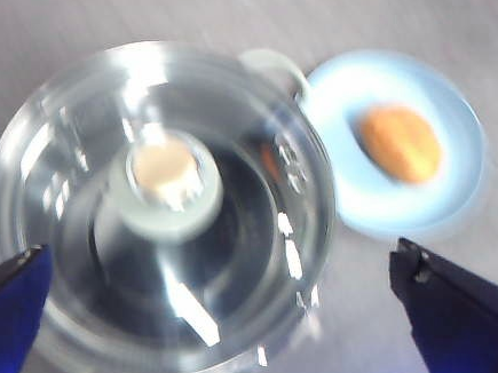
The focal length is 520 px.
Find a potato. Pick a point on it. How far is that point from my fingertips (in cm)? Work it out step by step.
Where the fingertips would meet: at (222, 257), depth ≈ 13.3 cm
Potato: at (398, 141), depth ≈ 49.7 cm
Forward = object depth - fingertip depth = 49.7 - 13.3 = 36.4 cm
Right of the fingertips ≈ 16.8 cm
Down from the fingertips ≈ -3.8 cm
Distance = √(forward² + right² + down²) = √(36.4² + 16.8² + (-3.8)²) = 40.3 cm
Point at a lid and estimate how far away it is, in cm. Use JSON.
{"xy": [156, 211], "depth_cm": 31.7}
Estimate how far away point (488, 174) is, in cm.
55.1
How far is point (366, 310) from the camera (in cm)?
48.9
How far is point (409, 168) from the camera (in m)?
0.498
